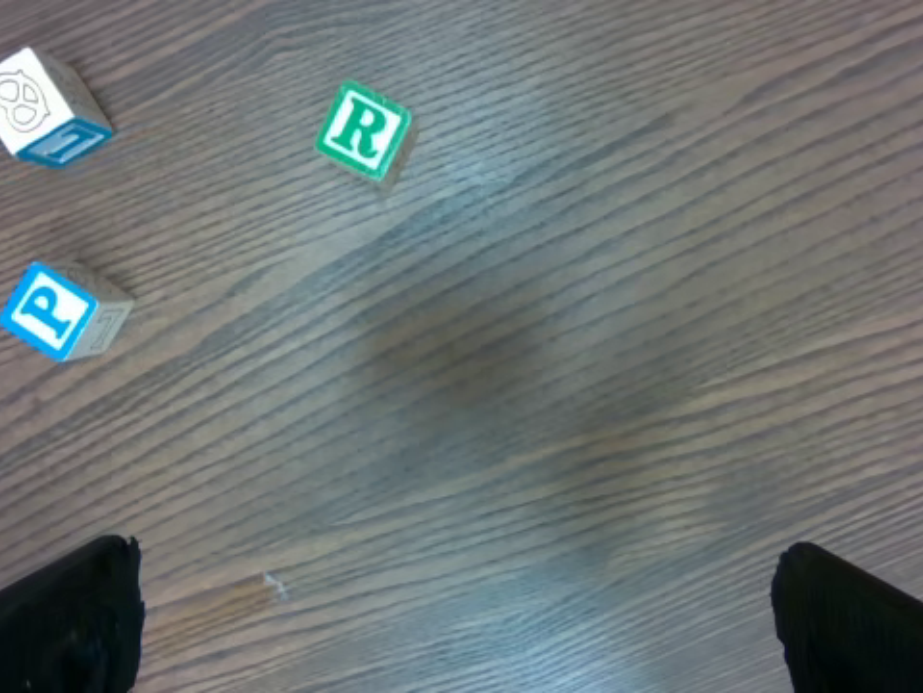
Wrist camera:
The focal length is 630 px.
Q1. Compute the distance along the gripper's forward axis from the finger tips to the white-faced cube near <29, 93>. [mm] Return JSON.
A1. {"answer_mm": 177}

